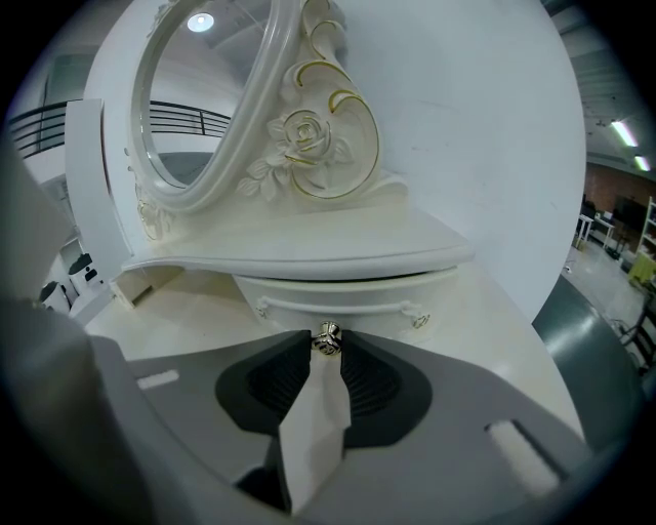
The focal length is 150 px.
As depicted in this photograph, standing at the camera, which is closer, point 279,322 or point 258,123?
point 279,322

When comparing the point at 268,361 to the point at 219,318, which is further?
the point at 219,318

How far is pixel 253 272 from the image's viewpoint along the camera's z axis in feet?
0.370

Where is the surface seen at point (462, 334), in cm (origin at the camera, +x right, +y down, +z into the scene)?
(12.9, 7.2, 11.2)

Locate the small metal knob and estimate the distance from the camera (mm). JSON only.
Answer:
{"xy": [327, 337], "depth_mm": 104}

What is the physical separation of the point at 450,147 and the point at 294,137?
7.72 inches

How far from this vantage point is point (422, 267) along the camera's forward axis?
99mm

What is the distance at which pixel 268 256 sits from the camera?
10.5 cm

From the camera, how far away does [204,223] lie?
258mm

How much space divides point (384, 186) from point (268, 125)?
174mm

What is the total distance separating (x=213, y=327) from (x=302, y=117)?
0.290 metres

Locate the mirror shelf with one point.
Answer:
(308, 251)

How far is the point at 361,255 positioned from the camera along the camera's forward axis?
0.328ft

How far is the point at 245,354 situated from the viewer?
6.5cm

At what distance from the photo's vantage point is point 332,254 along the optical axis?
0.304 ft

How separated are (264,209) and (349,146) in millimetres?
149

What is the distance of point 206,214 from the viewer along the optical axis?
0.248 meters

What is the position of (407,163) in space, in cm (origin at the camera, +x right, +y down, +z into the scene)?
(9.9, -12.0, 16.2)

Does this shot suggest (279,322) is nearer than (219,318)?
Yes
